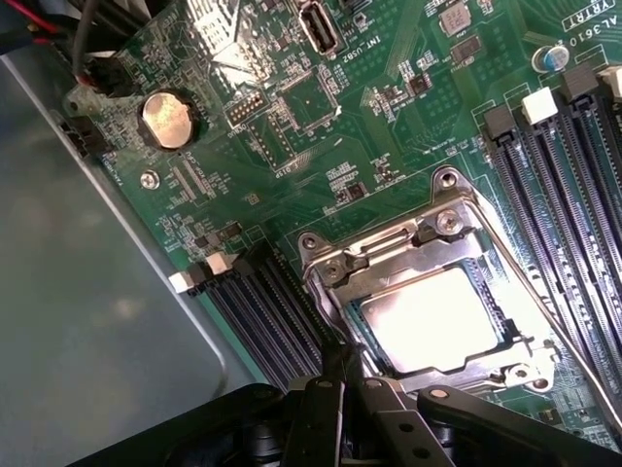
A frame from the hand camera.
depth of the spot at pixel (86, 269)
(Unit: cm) 13.7 centimeters
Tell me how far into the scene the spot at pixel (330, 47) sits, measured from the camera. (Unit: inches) 4.4 inches
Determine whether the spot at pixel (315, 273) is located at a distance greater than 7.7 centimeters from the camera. Yep
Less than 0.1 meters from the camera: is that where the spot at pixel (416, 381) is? Nope
